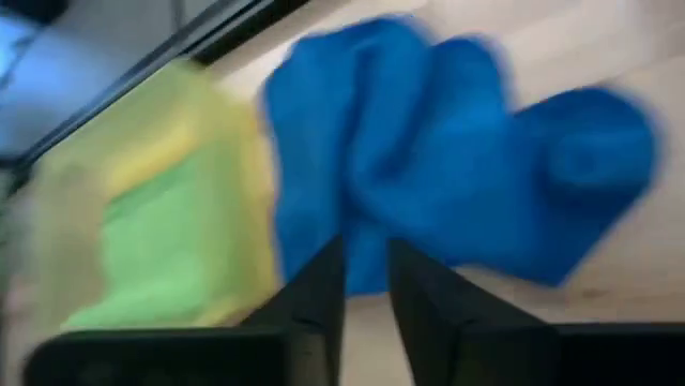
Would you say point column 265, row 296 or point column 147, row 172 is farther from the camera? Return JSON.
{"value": "point column 147, row 172"}
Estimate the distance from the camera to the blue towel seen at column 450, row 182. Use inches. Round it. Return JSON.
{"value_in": 7}
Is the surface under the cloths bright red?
No, the surface is a light wood colour.
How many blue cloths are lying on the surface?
There is one blue cloth.
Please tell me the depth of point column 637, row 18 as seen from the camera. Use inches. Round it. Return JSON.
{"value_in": 7}
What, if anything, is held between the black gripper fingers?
Nothing appears to be held between the gripper fingers.
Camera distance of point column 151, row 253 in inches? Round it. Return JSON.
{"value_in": 13}
